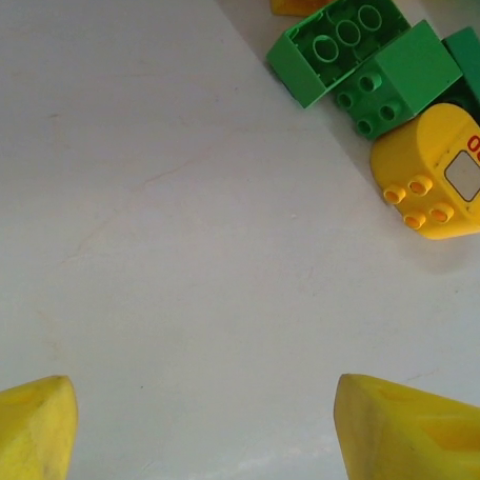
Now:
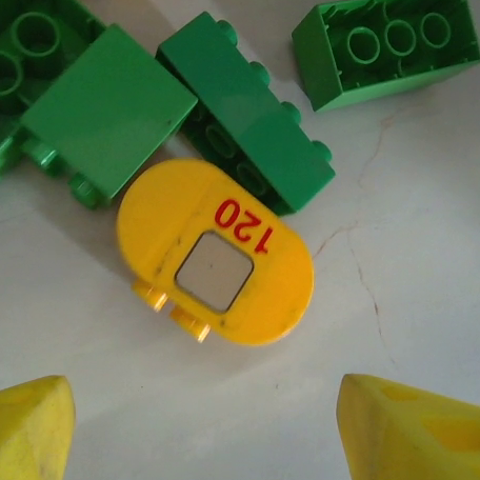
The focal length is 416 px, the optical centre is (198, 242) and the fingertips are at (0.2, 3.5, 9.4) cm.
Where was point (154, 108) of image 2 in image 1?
[441, 71]
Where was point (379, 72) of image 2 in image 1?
out of view
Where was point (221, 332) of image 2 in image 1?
[466, 213]
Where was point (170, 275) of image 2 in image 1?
[442, 169]
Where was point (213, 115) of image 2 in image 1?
[467, 84]
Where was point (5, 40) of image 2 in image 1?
[352, 17]
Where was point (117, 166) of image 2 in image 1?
[420, 98]
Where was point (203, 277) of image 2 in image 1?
[459, 176]
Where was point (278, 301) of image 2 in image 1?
out of view
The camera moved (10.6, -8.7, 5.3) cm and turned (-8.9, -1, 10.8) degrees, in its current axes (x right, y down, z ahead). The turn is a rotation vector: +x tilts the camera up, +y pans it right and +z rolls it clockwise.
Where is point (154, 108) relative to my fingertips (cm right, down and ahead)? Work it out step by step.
Match in image 1: (441, 71)
Lens distortion: small
With the camera's turn undone = (441, 71) rotated by (8.9, 1, -10.8) degrees = (427, -62)
Disparity in x = 427 − 154 = 273 px
Pixels from centre = 427 − 198 = 229 px
Depth = (focal length × move right − pixels from centre × move ahead) / disparity = (416 × 10.6 − 229 × 5.3) / 273 = (4409.6 − 1213.7) / 273 = 3195.9 / 273 = 11.7 cm
Right of the camera = (x − centre x) × depth / focal length = (154 − 198) × 11.7 / 416 = -1.2 cm
Down from the camera = (y − centre y) × depth / focal length = (108 − 242) × 11.7 / 416 = -3.8 cm
From the fingertips = (right, down, depth) − fingertips = (-1.2, -3.8, 11.7) − (0.2, 3.5, 9.4) = (-1.4, -7.3, 2.3) cm
Between the fingers? no
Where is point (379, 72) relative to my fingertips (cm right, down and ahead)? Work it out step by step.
Match in image 1: out of view, so can't triangulate
Depth ≈ 15.0 cm
Right of the camera = (x − centre x) × depth / focal length = (379 − 198) × 15.0 / 416 = 6.5 cm
Down from the camera = (y − centre y) × depth / focal length = (72 − 242) × 15.0 / 416 = -6.1 cm
From the fingertips = (right, down, depth) − fingertips = (6.5, -6.1, 15.0) − (0.2, 3.5, 9.4) = (6.3, -9.6, 5.6) cm
Between the fingers? no
